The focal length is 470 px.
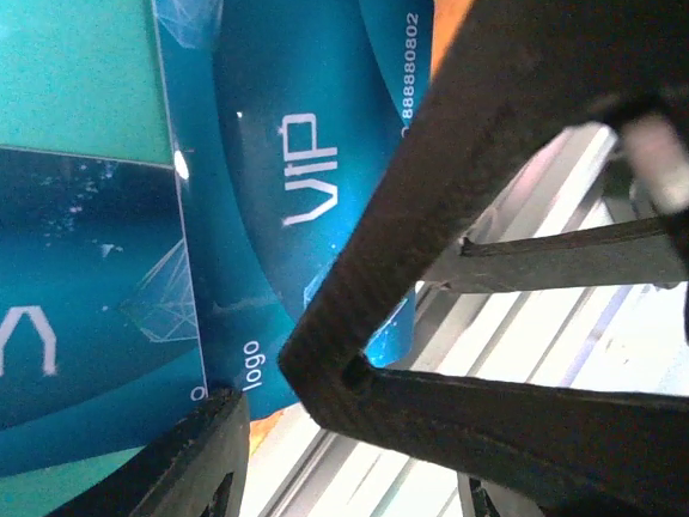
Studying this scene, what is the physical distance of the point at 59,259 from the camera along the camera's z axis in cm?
7.2

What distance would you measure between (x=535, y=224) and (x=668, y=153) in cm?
10.9

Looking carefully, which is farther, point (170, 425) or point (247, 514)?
point (247, 514)

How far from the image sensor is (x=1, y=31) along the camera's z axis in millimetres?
61

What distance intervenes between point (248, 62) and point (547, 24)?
5.7 cm

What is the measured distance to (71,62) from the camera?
0.215ft

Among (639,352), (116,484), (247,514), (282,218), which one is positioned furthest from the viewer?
(639,352)

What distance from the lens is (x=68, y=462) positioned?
3.26 inches

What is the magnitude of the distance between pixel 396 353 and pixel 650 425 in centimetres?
7.6

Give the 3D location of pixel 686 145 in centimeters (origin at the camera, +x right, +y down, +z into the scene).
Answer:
(2.6, -0.9, 3.5)

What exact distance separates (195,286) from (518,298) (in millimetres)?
100

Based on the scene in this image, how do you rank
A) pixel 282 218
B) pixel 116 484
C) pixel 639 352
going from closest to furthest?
pixel 116 484 → pixel 282 218 → pixel 639 352

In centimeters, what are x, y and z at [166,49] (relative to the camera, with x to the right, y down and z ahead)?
(-2.7, -3.2, 7.0)

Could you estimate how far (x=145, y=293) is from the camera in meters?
0.080

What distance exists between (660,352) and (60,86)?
23.4 centimetres

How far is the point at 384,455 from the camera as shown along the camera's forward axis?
0.131 metres

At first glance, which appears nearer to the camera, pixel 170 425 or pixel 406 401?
pixel 406 401

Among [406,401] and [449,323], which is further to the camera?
[449,323]

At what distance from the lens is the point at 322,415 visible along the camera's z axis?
7.8cm

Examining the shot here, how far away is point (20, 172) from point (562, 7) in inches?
2.77

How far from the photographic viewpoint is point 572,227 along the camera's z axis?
5.82 inches

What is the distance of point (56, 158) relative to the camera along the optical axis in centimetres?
6.8

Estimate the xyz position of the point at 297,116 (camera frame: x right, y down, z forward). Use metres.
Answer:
(-0.009, -0.026, 0.085)
